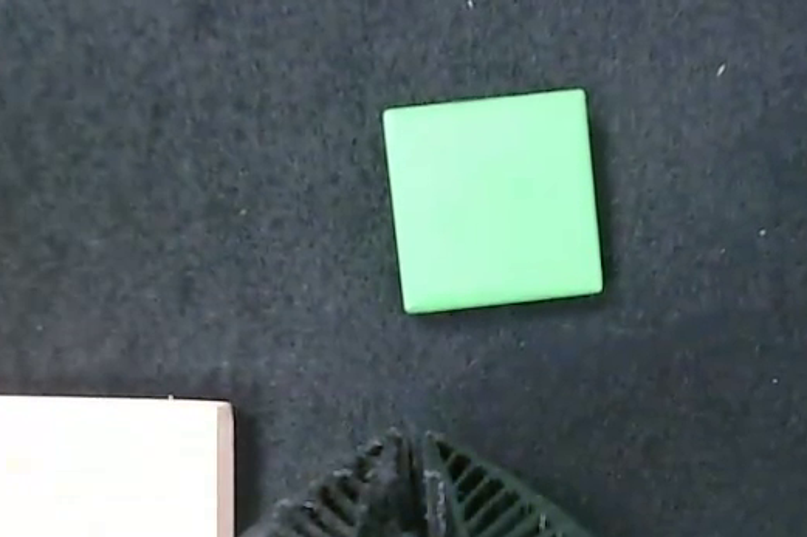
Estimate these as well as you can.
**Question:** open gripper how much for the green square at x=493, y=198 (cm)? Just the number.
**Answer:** 3.6

